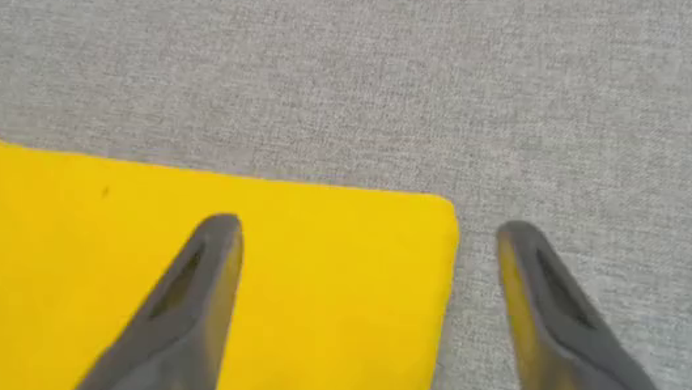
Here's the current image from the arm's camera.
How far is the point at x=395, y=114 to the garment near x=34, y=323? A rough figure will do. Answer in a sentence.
Going straight from the point at x=395, y=114 to the garment near x=34, y=323 covers 5 in.
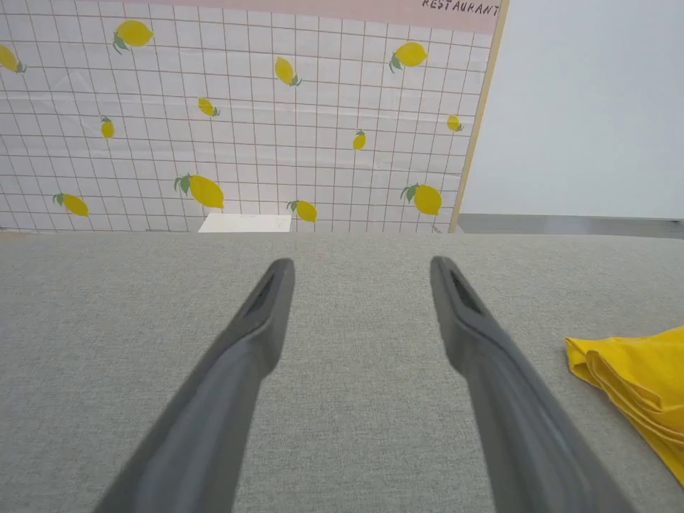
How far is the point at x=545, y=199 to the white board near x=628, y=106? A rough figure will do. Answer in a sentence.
Going straight from the point at x=545, y=199 to the white board near x=628, y=106 covers 14 in.
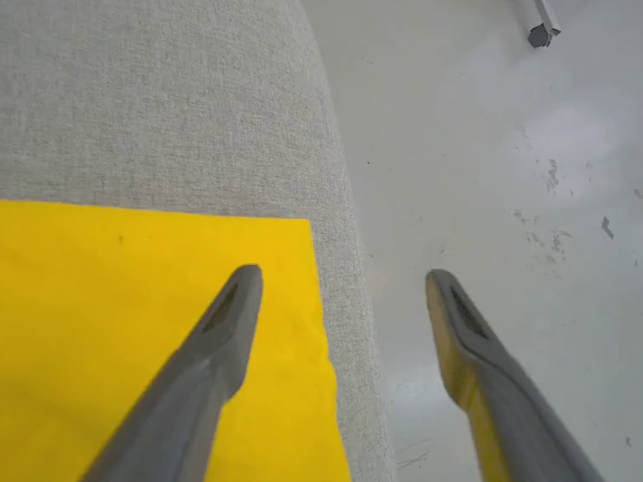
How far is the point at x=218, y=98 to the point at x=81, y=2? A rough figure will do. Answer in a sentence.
Going straight from the point at x=218, y=98 to the point at x=81, y=2 covers 3 in.
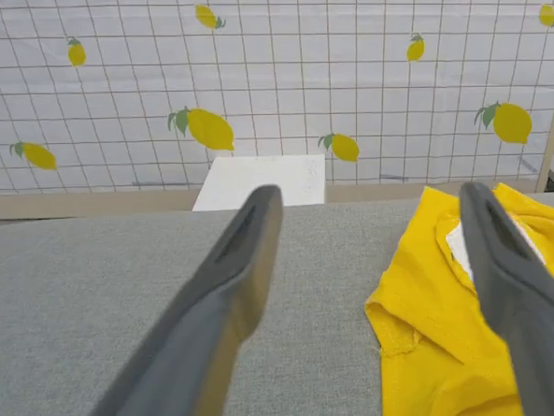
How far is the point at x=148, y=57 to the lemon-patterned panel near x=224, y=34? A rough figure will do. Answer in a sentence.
Going straight from the point at x=148, y=57 to the lemon-patterned panel near x=224, y=34 covers 6 in.
